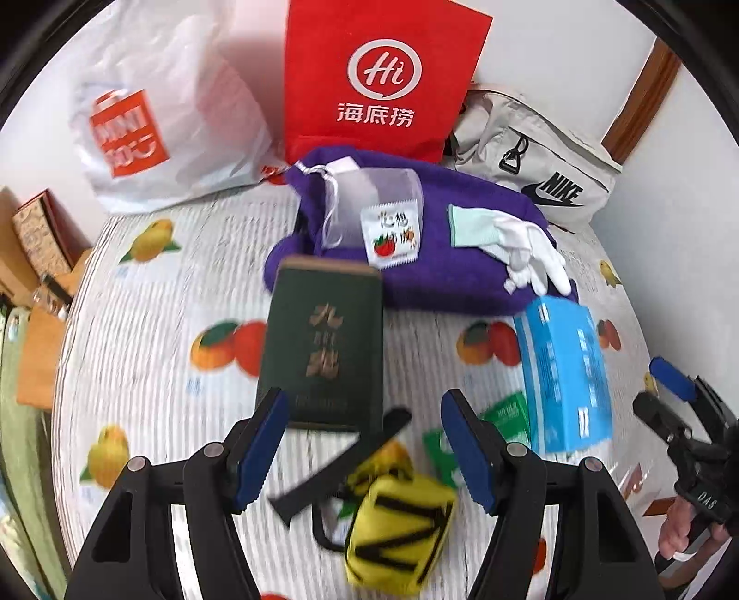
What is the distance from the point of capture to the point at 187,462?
0.06 metres

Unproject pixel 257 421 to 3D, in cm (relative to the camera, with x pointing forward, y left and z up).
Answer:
(8.8, 3.7, -3.4)

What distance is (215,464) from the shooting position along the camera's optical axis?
0.07 m

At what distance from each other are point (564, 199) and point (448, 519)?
480 mm

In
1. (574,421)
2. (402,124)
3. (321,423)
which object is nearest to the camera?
(321,423)

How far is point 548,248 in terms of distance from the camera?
0.827ft

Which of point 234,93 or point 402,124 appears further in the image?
point 402,124

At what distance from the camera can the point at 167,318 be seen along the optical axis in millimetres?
223

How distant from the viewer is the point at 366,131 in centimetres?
30.6

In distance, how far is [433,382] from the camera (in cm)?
24.4

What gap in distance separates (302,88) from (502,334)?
1.182ft

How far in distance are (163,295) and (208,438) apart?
5.83 inches

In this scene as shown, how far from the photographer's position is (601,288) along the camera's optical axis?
0.37 meters

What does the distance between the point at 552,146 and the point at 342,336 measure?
412 mm

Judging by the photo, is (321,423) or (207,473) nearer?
(207,473)

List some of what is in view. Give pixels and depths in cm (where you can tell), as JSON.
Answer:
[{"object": "fruit-print tablecloth", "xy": [153, 323], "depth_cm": 21.7}, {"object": "mesh pouch", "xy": [374, 213]}, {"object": "red bag", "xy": [379, 74]}]

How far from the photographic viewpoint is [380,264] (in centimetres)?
27.7

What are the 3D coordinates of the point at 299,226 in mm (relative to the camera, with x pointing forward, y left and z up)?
(253, 61, 89)
